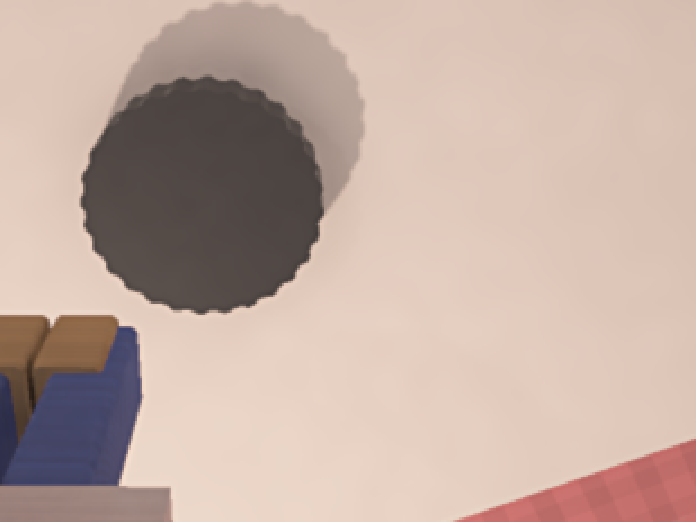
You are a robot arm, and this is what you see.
Question: How distant is the cap at 203,196 from the surface at 284,68? Tell me briefly.
Answer: About 3.4 cm, straight-line.

Question: the surface at 656,122 further from lens than the surface at 327,442
Answer: No

Question: Measure the straight-line distance from the surface at 393,181 to the surface at 251,66. Tell me briefly.
Answer: About 4.2 cm apart.

